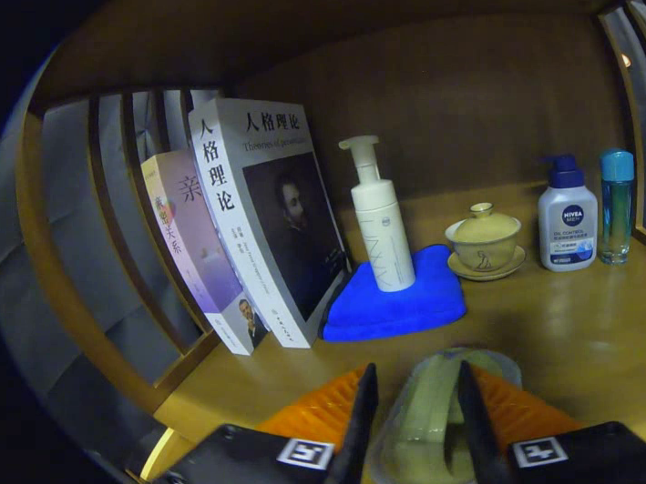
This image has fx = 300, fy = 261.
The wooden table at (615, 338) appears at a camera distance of 5.0 in.
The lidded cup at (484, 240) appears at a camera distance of 9.9 in.
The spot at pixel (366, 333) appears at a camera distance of 10.1 in.
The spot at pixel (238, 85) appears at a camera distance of 15.5 in.
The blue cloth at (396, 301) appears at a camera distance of 10.2 in.
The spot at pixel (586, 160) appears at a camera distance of 9.6 in.
